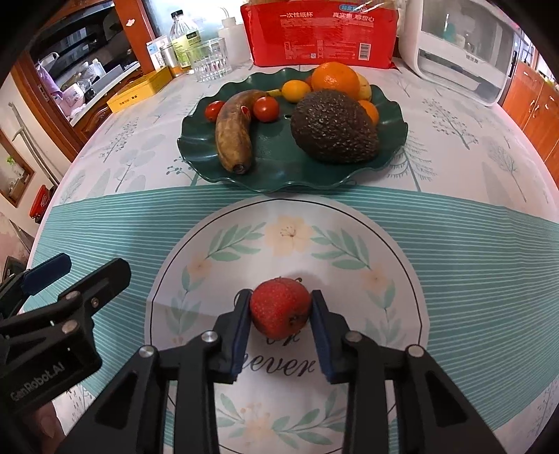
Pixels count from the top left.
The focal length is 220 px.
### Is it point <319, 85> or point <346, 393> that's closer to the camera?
point <346, 393>

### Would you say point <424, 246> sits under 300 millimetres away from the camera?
yes

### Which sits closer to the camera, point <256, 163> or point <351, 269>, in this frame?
point <351, 269>

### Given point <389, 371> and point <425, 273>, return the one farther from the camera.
point <425, 273>

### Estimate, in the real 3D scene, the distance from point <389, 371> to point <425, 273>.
93 millimetres

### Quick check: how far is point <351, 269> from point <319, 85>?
159 millimetres

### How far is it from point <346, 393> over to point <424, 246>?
118 millimetres

